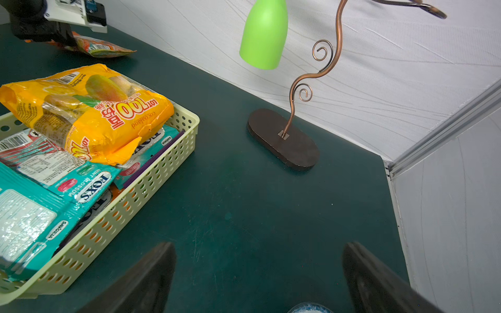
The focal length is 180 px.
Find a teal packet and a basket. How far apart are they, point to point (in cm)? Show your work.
Teal packet: at (152, 146), depth ~ 32.0 cm
Basket: at (56, 276), depth ~ 19.8 cm
Offset across the image ~ 14.5 cm
Depth offset = 32.0 - 19.8 = 12.2 cm
Distance = sqrt(offset across the image**2 + depth offset**2) = sqrt(14.5**2 + 12.2**2) = 18.9 cm
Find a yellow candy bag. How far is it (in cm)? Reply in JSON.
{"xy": [98, 113], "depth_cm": 24.2}
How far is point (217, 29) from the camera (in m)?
0.520
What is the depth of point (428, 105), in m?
0.469
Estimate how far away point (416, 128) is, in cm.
51.3
